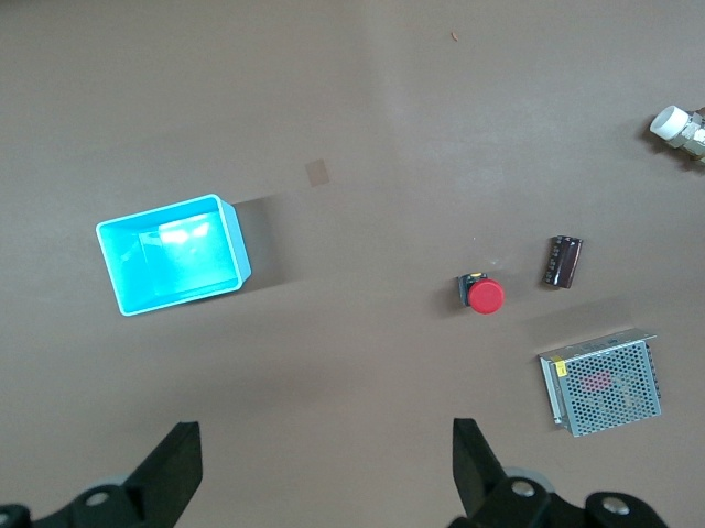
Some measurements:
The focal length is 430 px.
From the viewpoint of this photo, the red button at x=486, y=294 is 460 mm away.
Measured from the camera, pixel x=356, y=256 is 535 mm away.
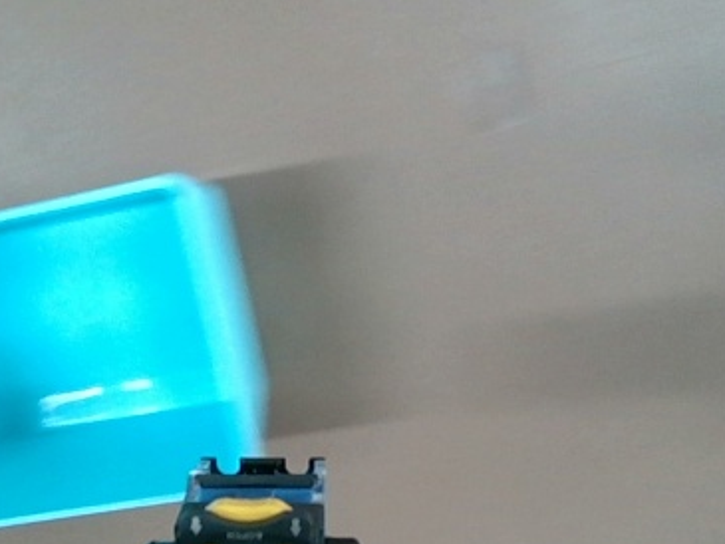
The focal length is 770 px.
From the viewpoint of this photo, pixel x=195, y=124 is 299 mm away.
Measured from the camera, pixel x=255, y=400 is 316 mm away.
